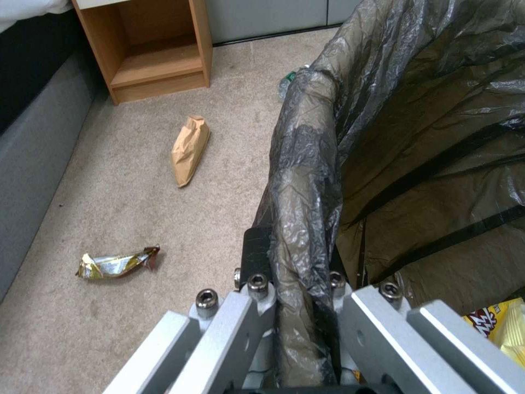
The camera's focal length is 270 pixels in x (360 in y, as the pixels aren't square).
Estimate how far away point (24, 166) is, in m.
0.683
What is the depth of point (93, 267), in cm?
58.1
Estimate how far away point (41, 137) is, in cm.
75.3
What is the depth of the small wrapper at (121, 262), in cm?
57.2
